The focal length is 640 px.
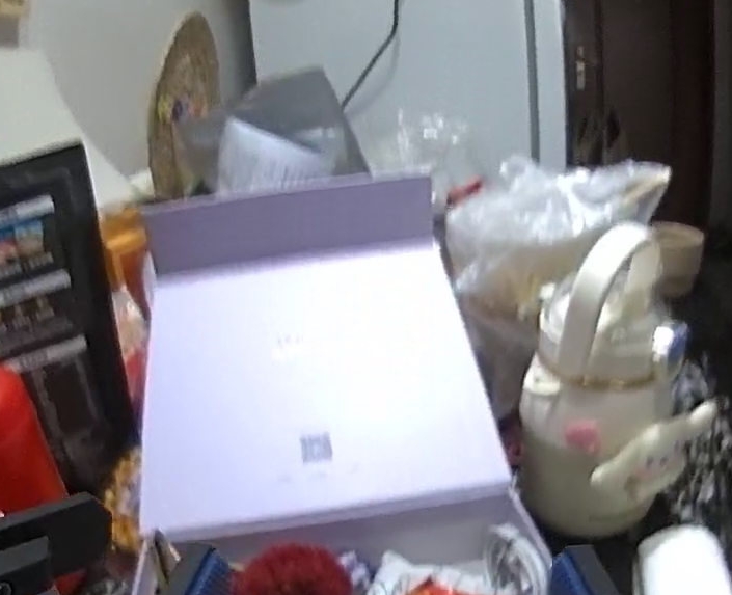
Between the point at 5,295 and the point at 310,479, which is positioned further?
the point at 5,295

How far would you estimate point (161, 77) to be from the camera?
60.0 cm

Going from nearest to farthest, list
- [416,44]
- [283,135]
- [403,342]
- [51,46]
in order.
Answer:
[403,342] → [283,135] → [51,46] → [416,44]

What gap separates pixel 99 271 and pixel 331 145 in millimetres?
265

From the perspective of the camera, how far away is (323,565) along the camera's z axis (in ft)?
0.917

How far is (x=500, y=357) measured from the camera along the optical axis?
505 millimetres

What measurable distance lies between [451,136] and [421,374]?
419 mm

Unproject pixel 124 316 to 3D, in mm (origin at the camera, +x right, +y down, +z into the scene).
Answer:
(-229, 13, 576)

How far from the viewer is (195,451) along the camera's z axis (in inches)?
14.85

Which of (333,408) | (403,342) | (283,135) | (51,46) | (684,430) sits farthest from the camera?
(51,46)

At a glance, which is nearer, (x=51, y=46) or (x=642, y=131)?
(x=51, y=46)

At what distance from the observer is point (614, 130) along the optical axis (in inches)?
134.74

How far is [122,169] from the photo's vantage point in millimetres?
819

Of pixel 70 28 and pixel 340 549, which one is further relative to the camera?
pixel 70 28

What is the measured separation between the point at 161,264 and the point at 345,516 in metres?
0.253

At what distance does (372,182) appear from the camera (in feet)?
1.581

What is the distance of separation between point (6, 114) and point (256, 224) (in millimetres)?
341

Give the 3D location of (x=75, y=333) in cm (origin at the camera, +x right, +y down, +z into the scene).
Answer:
(-20.7, 2.1, 42.3)

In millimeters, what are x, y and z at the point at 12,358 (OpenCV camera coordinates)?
(-251, 36, 405)

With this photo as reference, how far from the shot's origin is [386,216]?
0.493 metres

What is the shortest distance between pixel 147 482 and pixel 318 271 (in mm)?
202

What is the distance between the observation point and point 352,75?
100.6 cm

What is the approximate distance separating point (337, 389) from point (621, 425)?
0.178m
